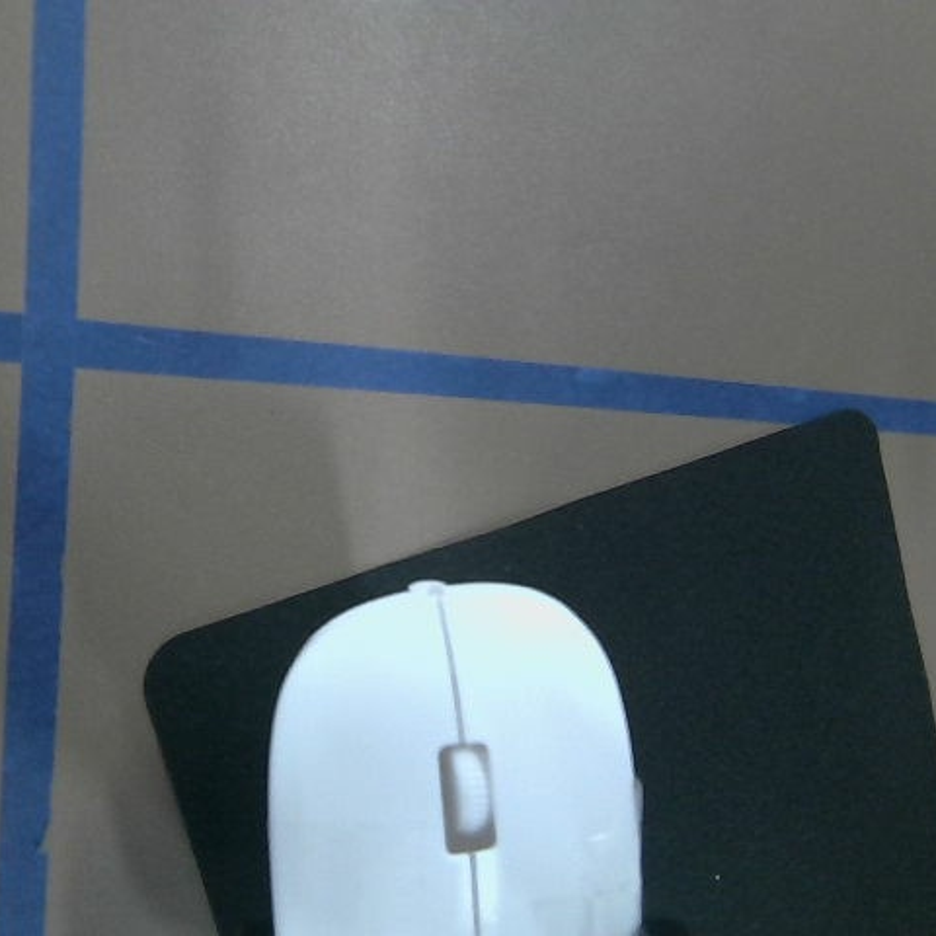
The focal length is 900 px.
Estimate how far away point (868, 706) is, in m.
0.259
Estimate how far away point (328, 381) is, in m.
0.205
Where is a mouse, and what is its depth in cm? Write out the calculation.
Position in the image: (455, 794)
Edges: (270, 758), (630, 758)
Apparent span = 630 - 270 = 360 px
Physical span ~ 5.7 cm
Distance from the camera = focal length * physical span / apparent span = 900 * 5.7 / 360 = 14.2 cm
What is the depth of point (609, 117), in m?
0.227
